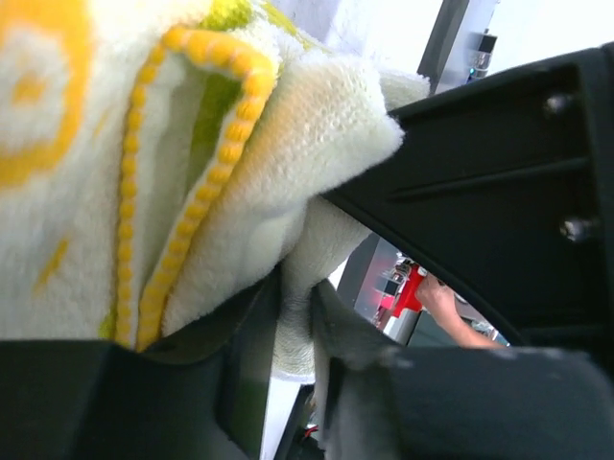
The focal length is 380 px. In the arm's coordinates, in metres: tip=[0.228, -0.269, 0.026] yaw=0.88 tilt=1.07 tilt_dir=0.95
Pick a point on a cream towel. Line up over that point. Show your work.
Cream towel: at (148, 206)
Where the gripper would land: (258, 261)
Gap right in the image ≈ -0.037 m
Gap up in the image ≈ 0.063 m
Image right, in the arm's axes = (cos(yaw), sin(yaw)) = (cos(0.88), sin(0.88)) = (0.637, 0.771)
Image up, in the arm's axes = (-sin(yaw), cos(yaw)) = (-0.771, 0.637)
Move = gap right × image right + gap up × image up = -0.037 × (0.637, 0.771) + 0.063 × (-0.771, 0.637) = (-0.072, 0.012) m
New position = tip + move = (0.228, -0.269) + (-0.072, 0.012) = (0.156, -0.257) m
Distance to move = √((-0.072)² + 0.012²) = 0.073 m
Lined up to begin with (within 0.02 m)? 0.073 ≥ 0.02, so no
